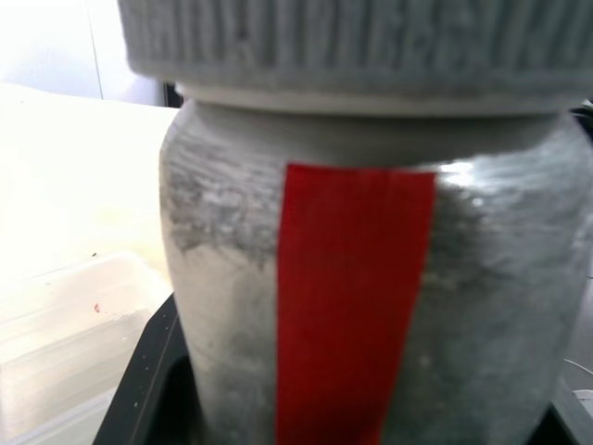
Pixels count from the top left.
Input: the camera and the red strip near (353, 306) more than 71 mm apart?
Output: no
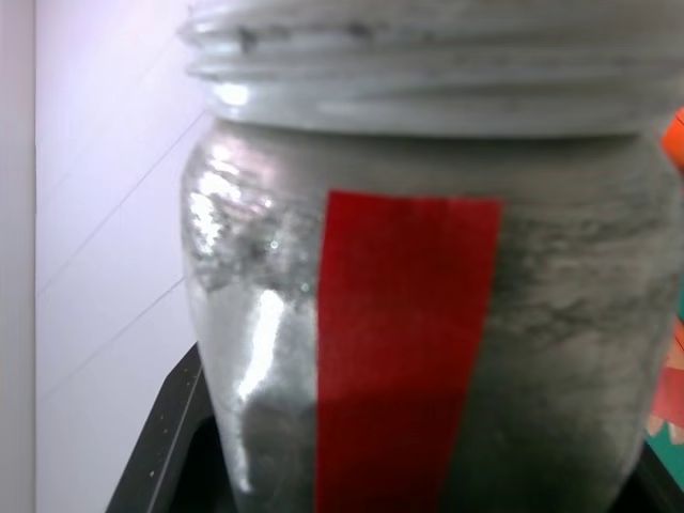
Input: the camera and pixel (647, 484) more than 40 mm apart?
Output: yes
